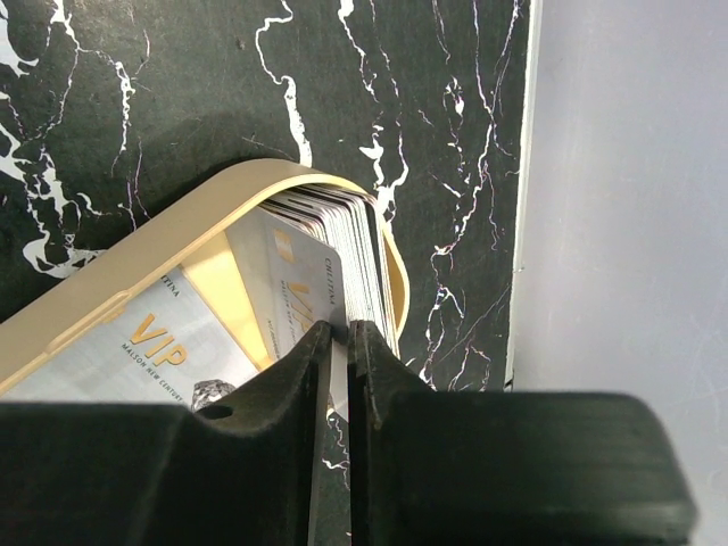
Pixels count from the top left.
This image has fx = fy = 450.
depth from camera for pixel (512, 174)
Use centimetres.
27.5 cm
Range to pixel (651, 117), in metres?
0.250 m
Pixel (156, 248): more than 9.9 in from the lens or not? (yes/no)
No
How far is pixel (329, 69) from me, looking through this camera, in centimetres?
17.9 cm
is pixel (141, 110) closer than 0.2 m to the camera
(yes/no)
Yes
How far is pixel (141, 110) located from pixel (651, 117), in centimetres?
26.0 cm
